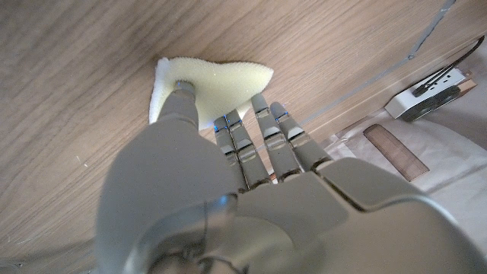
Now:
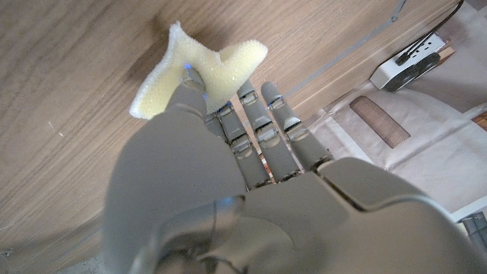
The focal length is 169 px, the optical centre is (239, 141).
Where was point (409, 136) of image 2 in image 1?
[428, 170]
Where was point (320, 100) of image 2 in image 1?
[333, 126]
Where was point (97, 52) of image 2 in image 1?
[127, 100]
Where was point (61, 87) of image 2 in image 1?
[92, 128]
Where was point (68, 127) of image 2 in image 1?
[93, 159]
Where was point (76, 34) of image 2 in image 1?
[111, 89]
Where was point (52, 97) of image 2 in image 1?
[83, 137]
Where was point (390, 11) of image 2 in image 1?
[407, 51]
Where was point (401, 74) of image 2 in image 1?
[418, 105]
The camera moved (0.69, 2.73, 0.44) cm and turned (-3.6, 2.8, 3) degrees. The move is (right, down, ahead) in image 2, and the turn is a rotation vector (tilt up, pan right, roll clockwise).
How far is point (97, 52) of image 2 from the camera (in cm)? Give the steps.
Match in image 1: (127, 100)
Lens distortion: small, but non-square pixels can throw off triangulation
Depth by eye ≈ 12.5 cm
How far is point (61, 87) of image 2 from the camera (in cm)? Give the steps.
Match in image 1: (92, 128)
Lens distortion: small
Without the rotation = (92, 128) rotated by (3.6, -2.8, -3) degrees = (75, 125)
Disparity in y = 125 - 87 = 38 px
Pixels from centre = 125 - 141 = -16 px
Depth = (focal length * move down - pixels from centre * move ahead) / disparity = (169 * 2.73 - (-16) * 0.44) / 38 = (461.37 - (-7.04)) / 38 = 468.41 / 38 = 12.3 cm
